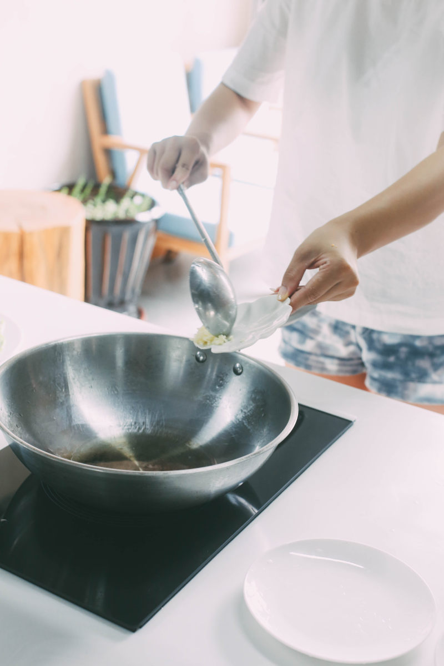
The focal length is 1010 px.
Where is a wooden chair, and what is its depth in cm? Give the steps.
Position in the image: (120, 144)
Endpoints: (82, 89), (232, 257)
Span in the image = √((232 - 82)² + (257 - 89)²) = 225 px
Physical span ≈ 67.8 cm
Depth = focal length × physical span / span in the image = 1010 × 67.8 / 225 = 304.3 cm
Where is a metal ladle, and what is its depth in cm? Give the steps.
Position in the image: (210, 285)
Endpoints: (181, 185), (223, 334)
Span in the image = √((223 - 181)² + (334 - 185)²) = 155 px
Physical span ≈ 20.9 cm
Depth = focal length × physical span / span in the image = 1010 × 20.9 / 155 = 136.2 cm
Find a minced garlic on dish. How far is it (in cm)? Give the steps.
Position in the image: (209, 338)
Endpoints: (192, 338), (230, 339)
Span in the image = √((230 - 192)² + (339 - 338)²) = 38 px
Physical span ≈ 5.1 cm
Depth = focal length × physical span / span in the image = 1010 × 5.1 / 38 = 135.6 cm
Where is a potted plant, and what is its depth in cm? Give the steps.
Position in the image: (115, 242)
Endpoints: (109, 179), (124, 312)
Span in the image = √((124 - 109)² + (312 - 179)²) = 134 px
Physical span ≈ 36.6 cm
Depth = focal length × physical span / span in the image = 1010 × 36.6 / 134 = 275.9 cm
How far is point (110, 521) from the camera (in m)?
1.182
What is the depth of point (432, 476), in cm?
127.8
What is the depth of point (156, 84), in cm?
314.2
